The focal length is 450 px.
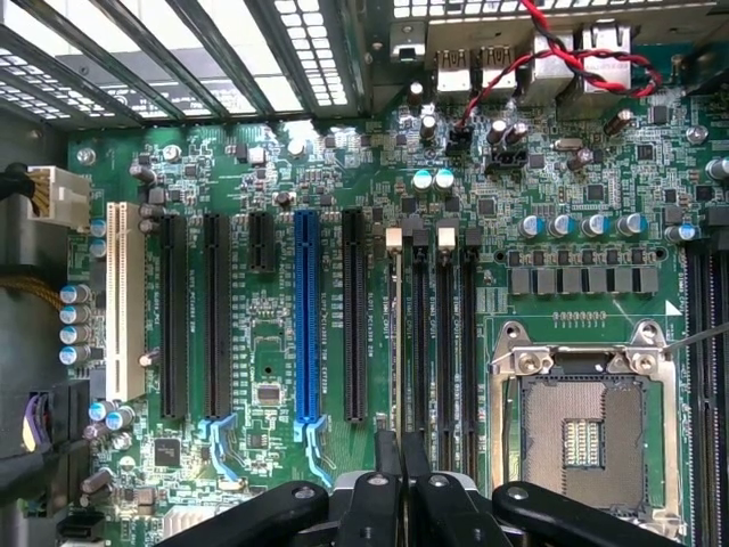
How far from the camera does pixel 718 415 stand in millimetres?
183

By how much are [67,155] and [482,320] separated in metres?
0.207

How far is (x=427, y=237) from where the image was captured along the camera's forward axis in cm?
18.2

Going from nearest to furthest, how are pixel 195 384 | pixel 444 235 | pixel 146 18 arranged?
pixel 146 18, pixel 444 235, pixel 195 384

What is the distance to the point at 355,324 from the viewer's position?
0.195 meters

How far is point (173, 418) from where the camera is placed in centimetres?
19.8

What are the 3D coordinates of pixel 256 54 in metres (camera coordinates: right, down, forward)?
(-0.036, -0.076, 0.151)

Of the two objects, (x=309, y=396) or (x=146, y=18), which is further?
(x=309, y=396)

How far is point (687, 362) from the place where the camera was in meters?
0.186

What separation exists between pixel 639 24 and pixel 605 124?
0.039 meters

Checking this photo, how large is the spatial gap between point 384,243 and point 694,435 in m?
0.153

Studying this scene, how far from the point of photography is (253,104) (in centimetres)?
18.9

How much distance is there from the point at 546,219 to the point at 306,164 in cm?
10.8

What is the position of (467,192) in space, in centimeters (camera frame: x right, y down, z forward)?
(4.5, -3.8, 19.6)

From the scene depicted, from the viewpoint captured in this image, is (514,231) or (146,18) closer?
(146,18)

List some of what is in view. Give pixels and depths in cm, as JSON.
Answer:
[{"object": "metal-framed processor socket", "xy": [587, 424], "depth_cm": 18.8}]

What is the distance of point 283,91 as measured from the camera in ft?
0.595

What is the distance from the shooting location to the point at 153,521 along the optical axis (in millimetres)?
203
